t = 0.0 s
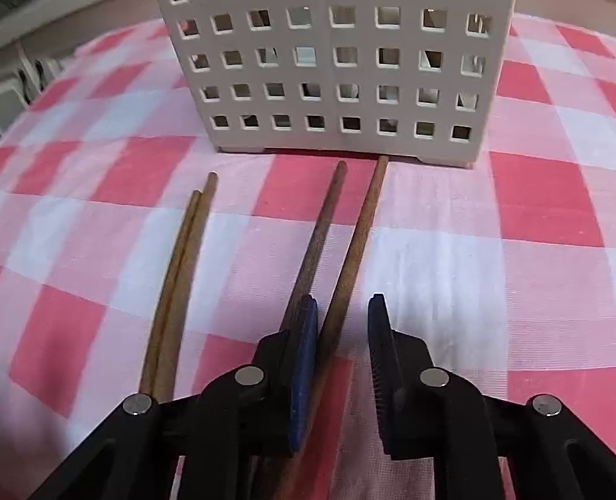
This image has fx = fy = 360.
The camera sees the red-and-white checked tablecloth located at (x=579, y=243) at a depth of 5.3 inches.
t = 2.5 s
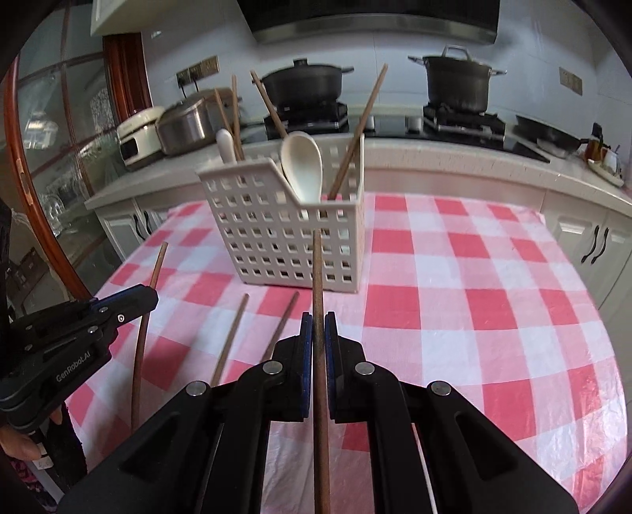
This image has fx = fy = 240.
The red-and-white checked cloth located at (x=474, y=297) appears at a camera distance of 9.0 inches.
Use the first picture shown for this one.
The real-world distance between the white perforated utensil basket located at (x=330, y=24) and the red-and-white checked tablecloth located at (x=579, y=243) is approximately 5.7 inches.
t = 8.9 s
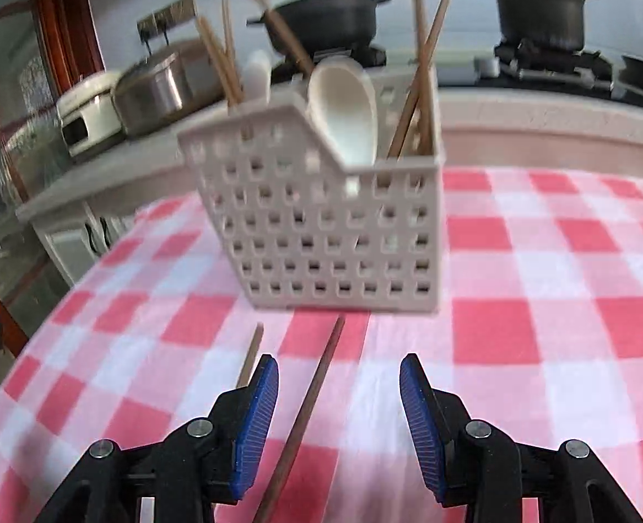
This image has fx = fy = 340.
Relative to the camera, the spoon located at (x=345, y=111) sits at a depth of 7.1 inches.
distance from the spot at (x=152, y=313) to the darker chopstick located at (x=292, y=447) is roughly 7.8 inches
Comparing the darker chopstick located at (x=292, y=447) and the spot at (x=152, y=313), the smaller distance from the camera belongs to the darker chopstick located at (x=292, y=447).
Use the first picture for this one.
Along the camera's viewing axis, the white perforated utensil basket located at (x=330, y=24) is 4.7 inches out.
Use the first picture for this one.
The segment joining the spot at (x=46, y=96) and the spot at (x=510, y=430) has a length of 19.2 inches.
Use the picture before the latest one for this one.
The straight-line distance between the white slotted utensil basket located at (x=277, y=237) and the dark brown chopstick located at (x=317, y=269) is 3.6 inches.
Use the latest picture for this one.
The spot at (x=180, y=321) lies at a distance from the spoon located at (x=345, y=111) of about 8.4 inches.
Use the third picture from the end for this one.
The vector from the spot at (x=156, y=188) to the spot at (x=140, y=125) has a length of 3.0 inches.
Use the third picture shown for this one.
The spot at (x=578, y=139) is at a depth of 12.7 inches.
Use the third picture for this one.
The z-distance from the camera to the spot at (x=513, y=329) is 7.6 inches.
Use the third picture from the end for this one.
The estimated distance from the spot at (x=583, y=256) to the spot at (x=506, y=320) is 2.1 inches.
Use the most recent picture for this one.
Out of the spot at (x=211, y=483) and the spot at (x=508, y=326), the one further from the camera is the spot at (x=508, y=326).
